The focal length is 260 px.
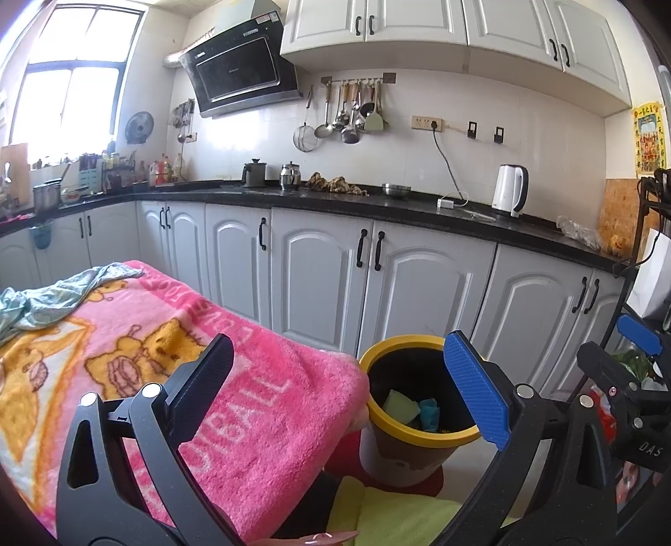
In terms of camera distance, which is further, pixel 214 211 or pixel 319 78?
pixel 319 78

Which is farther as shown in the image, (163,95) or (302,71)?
(163,95)

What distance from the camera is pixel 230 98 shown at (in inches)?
54.26

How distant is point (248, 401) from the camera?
27.2 cm

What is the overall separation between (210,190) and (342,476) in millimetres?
1236

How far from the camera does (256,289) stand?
108.0 cm

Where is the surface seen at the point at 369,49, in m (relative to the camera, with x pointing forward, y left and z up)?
(0.887, -0.159, 1.021)

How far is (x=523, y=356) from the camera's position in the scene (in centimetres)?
69.8

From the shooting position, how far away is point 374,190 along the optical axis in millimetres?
1267

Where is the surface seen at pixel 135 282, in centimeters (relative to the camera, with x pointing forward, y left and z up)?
(50.5, 50.1, -3.9)

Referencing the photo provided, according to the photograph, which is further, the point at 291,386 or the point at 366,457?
the point at 366,457

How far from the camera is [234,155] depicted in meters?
1.605

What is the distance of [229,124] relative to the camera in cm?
155.4

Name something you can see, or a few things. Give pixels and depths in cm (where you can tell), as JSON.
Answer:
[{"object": "pink blanket", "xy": [139, 360], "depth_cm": 28.6}, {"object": "light blue cloth", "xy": [50, 296]}]

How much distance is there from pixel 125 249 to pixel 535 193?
2490 millimetres

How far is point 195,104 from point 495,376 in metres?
2.436

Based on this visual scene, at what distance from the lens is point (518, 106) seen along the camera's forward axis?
0.872 meters

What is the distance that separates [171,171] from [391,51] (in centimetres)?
183.3
